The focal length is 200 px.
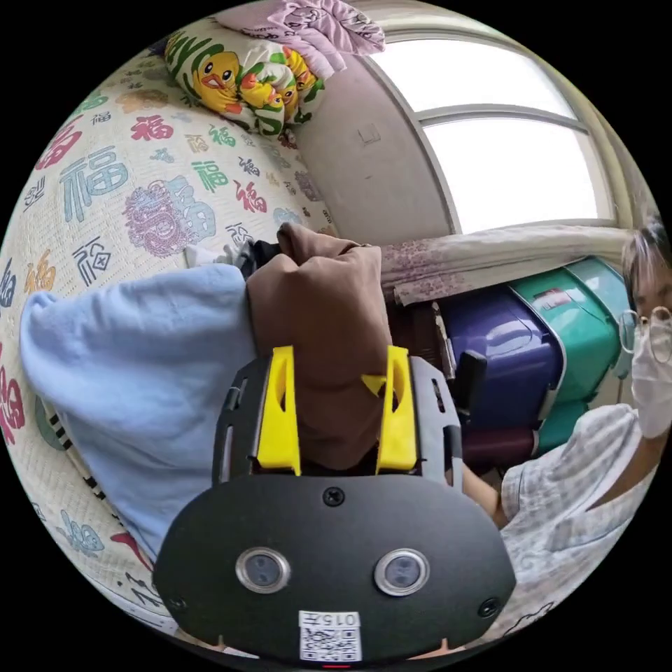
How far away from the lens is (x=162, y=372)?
159mm

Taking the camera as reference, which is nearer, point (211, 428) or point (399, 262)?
point (211, 428)

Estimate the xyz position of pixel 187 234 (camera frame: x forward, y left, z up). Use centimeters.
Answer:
(28.9, 30.1, 21.5)

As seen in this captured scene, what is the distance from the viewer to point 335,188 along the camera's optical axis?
809 millimetres

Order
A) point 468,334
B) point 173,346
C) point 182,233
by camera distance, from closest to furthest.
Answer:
point 173,346, point 182,233, point 468,334

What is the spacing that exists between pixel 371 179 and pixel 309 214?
0.368m

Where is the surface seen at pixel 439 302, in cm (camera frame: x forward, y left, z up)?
(79.9, -45.2, 17.6)

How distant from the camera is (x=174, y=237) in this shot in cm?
26.5

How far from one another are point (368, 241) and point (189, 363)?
0.982 meters

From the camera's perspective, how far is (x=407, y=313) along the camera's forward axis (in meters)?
0.833

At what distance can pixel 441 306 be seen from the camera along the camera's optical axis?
80.9 cm

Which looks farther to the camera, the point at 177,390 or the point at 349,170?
the point at 349,170

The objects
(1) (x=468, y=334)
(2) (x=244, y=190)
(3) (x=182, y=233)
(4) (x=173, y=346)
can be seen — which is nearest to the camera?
(4) (x=173, y=346)

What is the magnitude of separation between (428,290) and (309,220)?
58.0 centimetres

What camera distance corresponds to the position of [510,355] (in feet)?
1.510

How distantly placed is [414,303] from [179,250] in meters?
0.855

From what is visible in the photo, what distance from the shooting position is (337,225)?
35.91 inches

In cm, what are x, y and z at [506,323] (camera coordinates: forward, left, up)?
(55.8, -61.4, 7.0)

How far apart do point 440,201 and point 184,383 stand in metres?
1.140

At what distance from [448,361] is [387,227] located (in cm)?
70.5

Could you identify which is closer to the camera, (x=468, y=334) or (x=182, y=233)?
(x=182, y=233)

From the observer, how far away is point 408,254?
76.6 cm

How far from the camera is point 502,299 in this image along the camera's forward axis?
0.658 meters
